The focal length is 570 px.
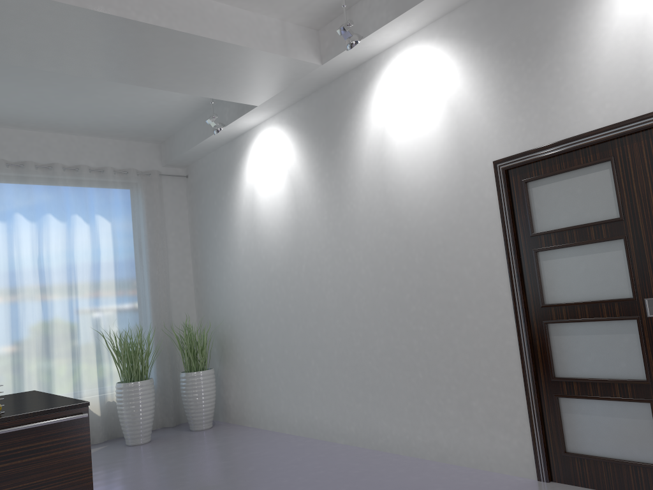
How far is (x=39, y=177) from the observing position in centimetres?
624

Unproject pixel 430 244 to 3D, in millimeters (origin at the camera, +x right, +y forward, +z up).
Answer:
(775, 4202, 7)

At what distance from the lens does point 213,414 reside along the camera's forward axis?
6451 millimetres

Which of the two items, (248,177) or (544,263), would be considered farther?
(248,177)

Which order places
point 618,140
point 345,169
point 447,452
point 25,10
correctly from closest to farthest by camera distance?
point 618,140 < point 25,10 < point 447,452 < point 345,169

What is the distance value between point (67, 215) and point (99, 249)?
50 cm

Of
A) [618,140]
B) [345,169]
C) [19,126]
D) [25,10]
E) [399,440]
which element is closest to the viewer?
[618,140]

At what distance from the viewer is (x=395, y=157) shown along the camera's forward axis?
4.47 metres

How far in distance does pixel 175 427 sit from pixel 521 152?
200 inches

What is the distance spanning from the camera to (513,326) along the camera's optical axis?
145 inches

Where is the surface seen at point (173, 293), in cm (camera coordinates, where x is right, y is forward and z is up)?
(-191, 706, -60)

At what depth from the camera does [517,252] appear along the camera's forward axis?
3654 millimetres

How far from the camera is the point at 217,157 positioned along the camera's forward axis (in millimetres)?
6706

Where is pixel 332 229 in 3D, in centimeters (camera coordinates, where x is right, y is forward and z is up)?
(5, 508, 14)

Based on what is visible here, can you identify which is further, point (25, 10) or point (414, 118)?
point (414, 118)

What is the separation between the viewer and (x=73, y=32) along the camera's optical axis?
3.76 meters

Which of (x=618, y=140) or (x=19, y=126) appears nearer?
(x=618, y=140)

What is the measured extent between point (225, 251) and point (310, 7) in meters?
3.12

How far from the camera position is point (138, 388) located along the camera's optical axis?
5888 millimetres

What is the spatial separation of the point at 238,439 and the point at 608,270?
392 cm

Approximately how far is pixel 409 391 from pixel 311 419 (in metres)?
1.35

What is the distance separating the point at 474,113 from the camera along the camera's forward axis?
3890mm

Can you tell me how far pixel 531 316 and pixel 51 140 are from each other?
5.50m
